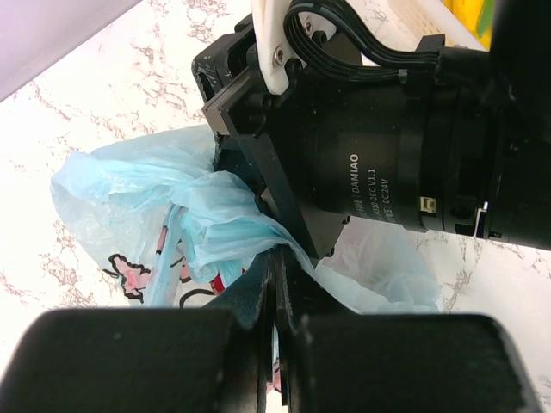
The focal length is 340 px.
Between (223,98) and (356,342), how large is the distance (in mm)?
81

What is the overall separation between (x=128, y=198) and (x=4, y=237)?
0.422 m

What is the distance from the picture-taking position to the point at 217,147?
15.7cm

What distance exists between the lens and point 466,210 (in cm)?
9.7

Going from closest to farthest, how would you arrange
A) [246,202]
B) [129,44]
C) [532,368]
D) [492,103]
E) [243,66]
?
[492,103], [243,66], [246,202], [532,368], [129,44]

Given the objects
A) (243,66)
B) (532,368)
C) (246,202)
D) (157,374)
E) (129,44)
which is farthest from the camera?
(129,44)

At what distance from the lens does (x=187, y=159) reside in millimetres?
164

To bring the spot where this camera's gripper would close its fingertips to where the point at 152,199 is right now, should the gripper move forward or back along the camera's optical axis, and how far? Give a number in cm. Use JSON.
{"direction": "forward", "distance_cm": 1.9}

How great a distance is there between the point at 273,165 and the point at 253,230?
0.125 feet

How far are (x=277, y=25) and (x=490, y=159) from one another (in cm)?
6.8

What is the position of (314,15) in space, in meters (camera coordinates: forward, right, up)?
(0.106, 0.011, 0.061)

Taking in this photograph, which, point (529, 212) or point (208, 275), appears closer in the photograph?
point (529, 212)

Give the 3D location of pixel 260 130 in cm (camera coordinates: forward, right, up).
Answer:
(9.6, -0.6, 2.2)

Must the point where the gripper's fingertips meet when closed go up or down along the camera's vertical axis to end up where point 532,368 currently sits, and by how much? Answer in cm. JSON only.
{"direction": "down", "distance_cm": 13.4}

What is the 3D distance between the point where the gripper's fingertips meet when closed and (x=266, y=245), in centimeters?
1.5

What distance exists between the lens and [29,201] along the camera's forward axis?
0.461 m

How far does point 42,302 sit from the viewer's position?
0.430m

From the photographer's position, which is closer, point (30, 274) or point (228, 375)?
point (228, 375)

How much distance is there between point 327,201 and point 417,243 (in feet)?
0.871

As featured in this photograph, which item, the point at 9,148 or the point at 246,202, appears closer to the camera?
the point at 246,202

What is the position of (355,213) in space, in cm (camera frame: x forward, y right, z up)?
(12.5, 2.8, -0.2)

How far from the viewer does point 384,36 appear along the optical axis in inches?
15.88

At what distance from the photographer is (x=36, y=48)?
486 millimetres

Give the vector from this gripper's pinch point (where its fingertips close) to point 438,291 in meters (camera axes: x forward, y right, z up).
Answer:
(0.173, 0.154, -0.062)

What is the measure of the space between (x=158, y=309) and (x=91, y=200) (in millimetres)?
162

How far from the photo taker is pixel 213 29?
1.487ft

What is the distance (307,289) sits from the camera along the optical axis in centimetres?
9.5
